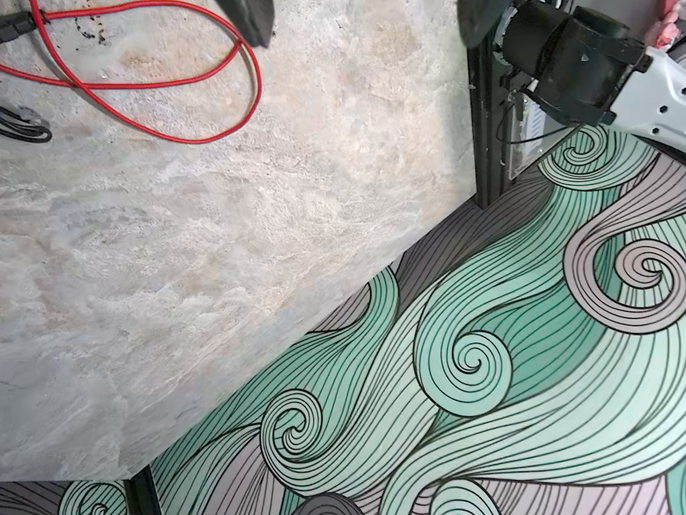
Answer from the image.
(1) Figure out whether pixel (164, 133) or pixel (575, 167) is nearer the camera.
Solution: Pixel (164, 133)
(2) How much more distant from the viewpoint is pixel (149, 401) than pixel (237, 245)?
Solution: 10.3 cm
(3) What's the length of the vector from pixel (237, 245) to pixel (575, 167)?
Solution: 60.0 cm
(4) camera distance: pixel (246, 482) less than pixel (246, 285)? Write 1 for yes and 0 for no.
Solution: 0
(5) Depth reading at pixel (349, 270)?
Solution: 59.1 cm
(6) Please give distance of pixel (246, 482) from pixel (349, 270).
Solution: 35.4 cm
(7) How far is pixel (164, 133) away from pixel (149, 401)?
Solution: 36.9 cm
